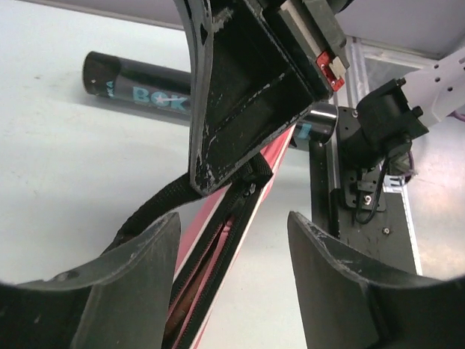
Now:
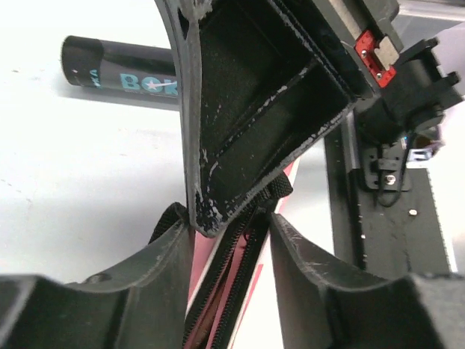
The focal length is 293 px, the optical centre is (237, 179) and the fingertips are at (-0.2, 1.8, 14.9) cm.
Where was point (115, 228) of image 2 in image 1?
[111, 221]
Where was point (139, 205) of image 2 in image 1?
[136, 202]
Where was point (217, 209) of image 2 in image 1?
[212, 173]
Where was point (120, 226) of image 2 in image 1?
[116, 220]
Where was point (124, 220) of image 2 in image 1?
[120, 214]
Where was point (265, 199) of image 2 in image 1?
[248, 173]
